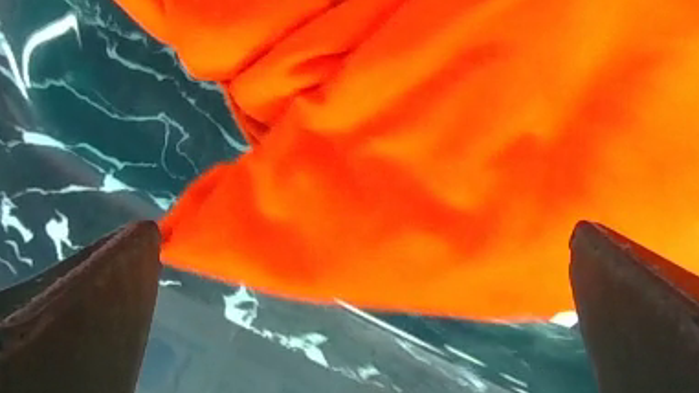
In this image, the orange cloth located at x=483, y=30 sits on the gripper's right.
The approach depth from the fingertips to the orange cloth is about 2.3 inches.
